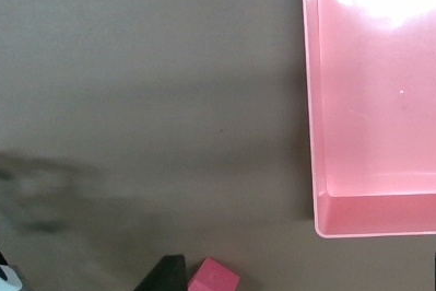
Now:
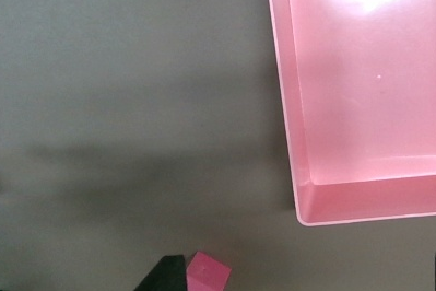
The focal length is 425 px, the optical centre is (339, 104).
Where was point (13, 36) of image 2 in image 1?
[40, 30]
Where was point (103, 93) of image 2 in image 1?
[124, 92]
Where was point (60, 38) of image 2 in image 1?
[86, 35]
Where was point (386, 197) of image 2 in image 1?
[403, 212]
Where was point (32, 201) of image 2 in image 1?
[43, 197]
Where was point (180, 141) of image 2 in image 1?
[199, 145]
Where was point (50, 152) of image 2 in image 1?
[66, 148]
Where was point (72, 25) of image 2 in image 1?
[99, 23]
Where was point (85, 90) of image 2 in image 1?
[107, 88]
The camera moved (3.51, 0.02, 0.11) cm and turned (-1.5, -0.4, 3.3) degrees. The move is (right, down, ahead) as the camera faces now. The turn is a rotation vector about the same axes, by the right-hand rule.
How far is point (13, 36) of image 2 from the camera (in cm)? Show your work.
Same point in image 1: (40, 30)
Lens distortion: small
With the camera's turn undone = (40, 30) rotated by (1.5, 0.4, -3.3) degrees = (39, 36)
Shift in x = 39 - 13 = 26 px
Pixels from centre = 39 - 339 = -300 px
Depth = (focal length × move right - pixels from centre × move ahead) / shift = (425 × 3.51 - (-300) × 0.11) / 26 = (1491.75 - (-33)) / 26 = 1524.75 / 26 = 58.6 cm
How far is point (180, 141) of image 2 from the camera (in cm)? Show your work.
Same point in image 1: (199, 145)
Lens distortion: small
With the camera's turn undone = (199, 145) rotated by (1.5, 0.4, -3.3) degrees = (205, 142)
Shift in x = 205 - 180 = 25 px
Pixels from centre = 205 - 339 = -134 px
Depth = (focal length × move right - pixels from centre × move ahead) / shift = (425 × 3.51 - (-134) × 0.11) / 25 = (1491.75 - (-14.74)) / 25 = 1506.49 / 25 = 60.3 cm
